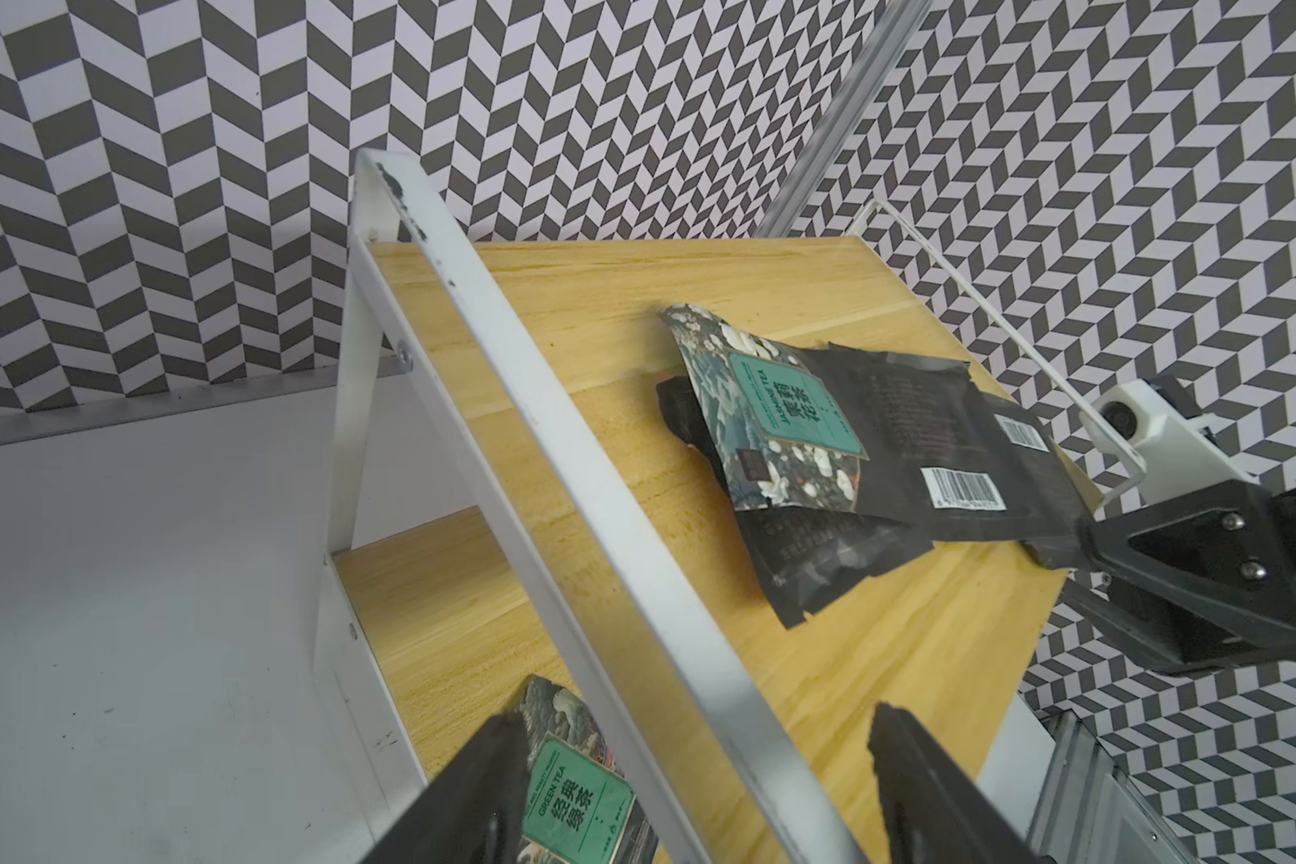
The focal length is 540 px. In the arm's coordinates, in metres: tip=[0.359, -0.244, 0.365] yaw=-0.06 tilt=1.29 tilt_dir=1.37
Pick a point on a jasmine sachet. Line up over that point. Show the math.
Jasmine sachet: at (768, 419)
Going straight down, the gripper lands at: (633, 727)
Error right in the picture ≈ 0.039 m
Error up in the picture ≈ 0.084 m
Picture right, in the arm's axes = (cos(yaw), sin(yaw)) = (cos(-0.06), sin(-0.06)) = (0.998, -0.060)
Picture up, in the arm's axes = (-sin(yaw), cos(yaw)) = (0.060, 0.998)
Move = error right × picture right + error up × picture up = 0.039 × (0.998, -0.060) + 0.084 × (0.060, 0.998) = (0.044, 0.081) m
New position = tip + move = (0.359, -0.244) + (0.044, 0.081) = (0.403, -0.163) m
Distance to move = √(0.044² + 0.081²) = 0.092 m
Lined up before the move (within 0.02 m)? 0.092 ≥ 0.02, so no
